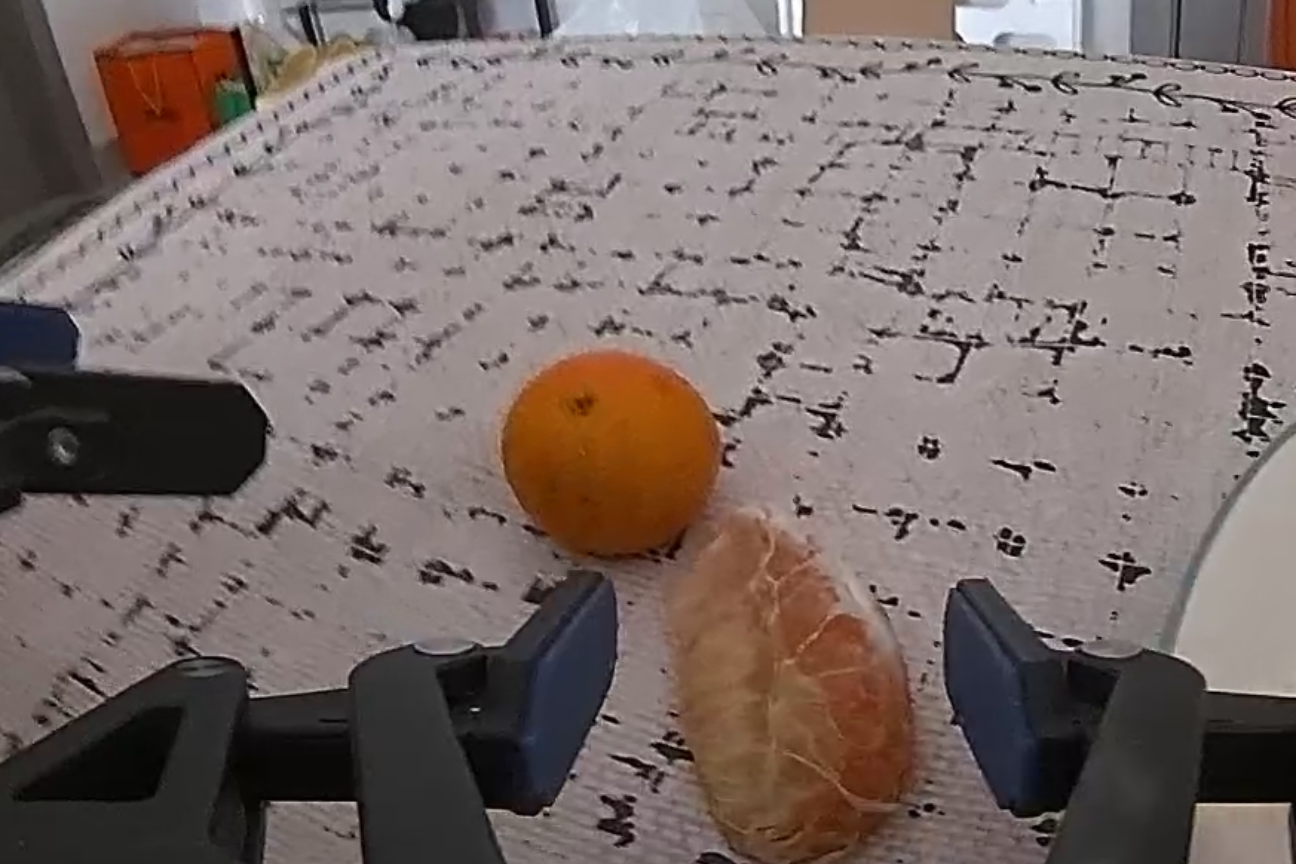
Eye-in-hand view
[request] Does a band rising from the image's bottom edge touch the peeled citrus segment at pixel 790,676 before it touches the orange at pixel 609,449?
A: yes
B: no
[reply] A: yes
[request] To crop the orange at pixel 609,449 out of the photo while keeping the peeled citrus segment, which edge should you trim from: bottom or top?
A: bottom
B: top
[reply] B: top
